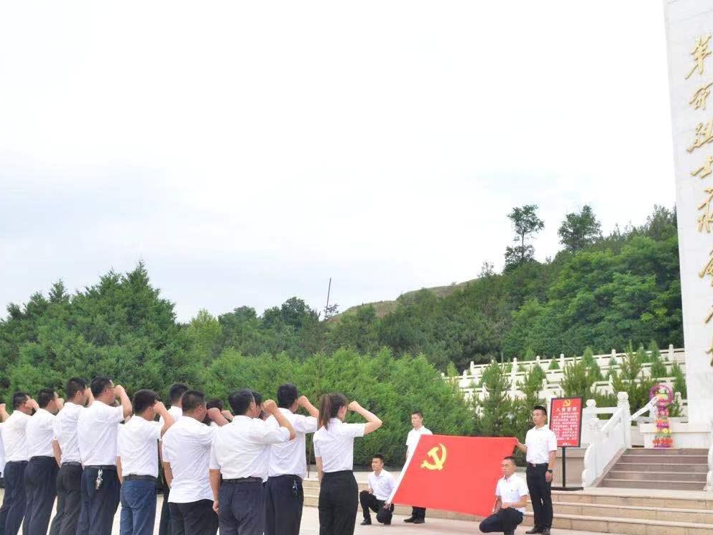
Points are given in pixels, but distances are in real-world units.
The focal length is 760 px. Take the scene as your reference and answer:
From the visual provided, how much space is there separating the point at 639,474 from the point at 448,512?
15.3 ft

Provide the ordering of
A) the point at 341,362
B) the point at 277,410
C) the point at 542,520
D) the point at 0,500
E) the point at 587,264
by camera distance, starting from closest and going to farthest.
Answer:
the point at 277,410 < the point at 542,520 < the point at 0,500 < the point at 341,362 < the point at 587,264

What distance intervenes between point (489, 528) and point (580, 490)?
13.6ft

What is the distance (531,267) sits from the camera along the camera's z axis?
66.0 meters

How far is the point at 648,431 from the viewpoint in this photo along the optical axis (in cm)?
1566

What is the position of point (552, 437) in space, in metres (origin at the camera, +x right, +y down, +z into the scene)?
(2.49, 2.16, 9.43)

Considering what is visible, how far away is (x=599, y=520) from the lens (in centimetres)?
1008

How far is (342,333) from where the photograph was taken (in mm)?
58978

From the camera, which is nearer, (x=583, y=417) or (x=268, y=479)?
(x=268, y=479)

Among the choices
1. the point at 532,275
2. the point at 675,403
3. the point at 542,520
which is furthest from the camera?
the point at 532,275

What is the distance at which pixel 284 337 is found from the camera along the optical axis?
5904cm

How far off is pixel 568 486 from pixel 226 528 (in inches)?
384

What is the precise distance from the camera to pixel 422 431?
11.4m

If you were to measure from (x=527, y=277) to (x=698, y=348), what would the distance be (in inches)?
1785

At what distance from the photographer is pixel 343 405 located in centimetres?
605

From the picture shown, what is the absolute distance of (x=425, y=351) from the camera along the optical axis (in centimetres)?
5101

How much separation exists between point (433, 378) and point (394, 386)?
2.00 m

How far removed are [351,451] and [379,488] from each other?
5255mm

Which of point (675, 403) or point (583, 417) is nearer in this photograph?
point (583, 417)

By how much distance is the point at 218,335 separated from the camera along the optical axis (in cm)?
6745

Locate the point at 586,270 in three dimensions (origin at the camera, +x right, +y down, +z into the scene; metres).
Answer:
(14.76, 0.19, 48.14)

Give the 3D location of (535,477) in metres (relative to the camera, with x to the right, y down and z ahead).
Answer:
(2.29, 2.70, 9.52)

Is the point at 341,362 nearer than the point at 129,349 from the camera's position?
No
